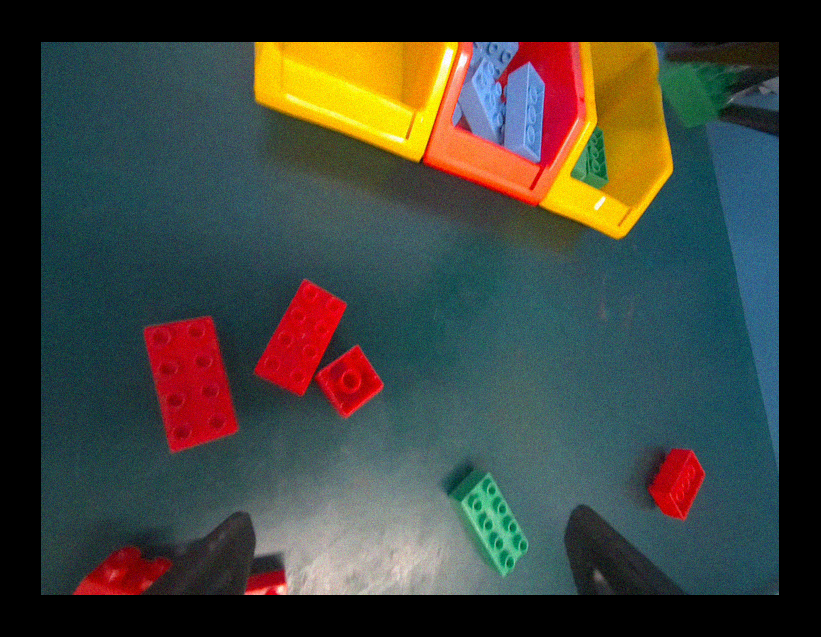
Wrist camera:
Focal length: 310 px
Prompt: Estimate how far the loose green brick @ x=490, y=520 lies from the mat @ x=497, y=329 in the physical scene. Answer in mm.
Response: about 145mm

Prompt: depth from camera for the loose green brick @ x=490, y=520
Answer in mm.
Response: about 221mm

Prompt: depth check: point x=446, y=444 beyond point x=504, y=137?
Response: no

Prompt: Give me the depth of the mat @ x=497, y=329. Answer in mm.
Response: about 283mm

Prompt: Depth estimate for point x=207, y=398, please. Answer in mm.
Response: about 166mm

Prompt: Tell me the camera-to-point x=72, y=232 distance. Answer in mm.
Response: about 176mm

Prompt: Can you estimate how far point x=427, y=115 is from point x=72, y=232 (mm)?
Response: about 227mm

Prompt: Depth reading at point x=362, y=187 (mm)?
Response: about 257mm

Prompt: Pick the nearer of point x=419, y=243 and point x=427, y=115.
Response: point x=427, y=115

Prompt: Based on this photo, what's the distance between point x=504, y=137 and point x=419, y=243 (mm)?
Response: about 114mm

